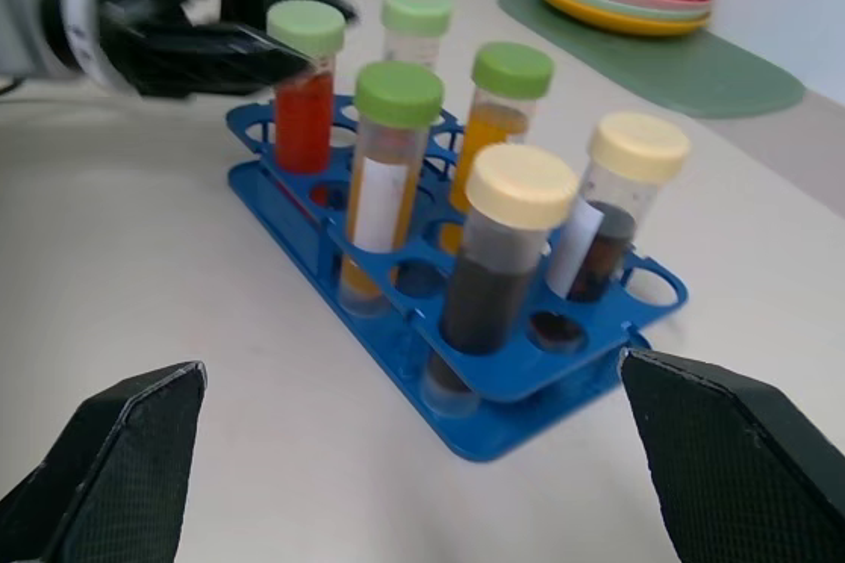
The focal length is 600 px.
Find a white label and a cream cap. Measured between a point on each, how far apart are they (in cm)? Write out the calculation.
White label: pixel (580, 232), depth ≈ 24.5 cm
Cream cap: pixel (523, 186), depth ≈ 18.4 cm
Difference across the image ≈ 4.0 cm
Depth difference = 24.5 − 18.4 = 6.1 cm
Straight-line distance = √(difference across the image² + depth difference²) = √(4.0² + 6.1²) = 7.3 cm
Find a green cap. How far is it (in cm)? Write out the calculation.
Pixel: (399, 93)
Edges: (356, 91), (442, 99)
Span in pixels = √((442 − 356)² + (99 − 91)²) = 86 px
True span ≈ 3.2 cm
Depth = focal length × true span ÷ span in pixels = 600 × 3.2 ÷ 86 = 22.3 cm
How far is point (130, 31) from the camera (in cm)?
25.9
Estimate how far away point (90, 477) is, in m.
0.062
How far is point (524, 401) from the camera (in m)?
0.269
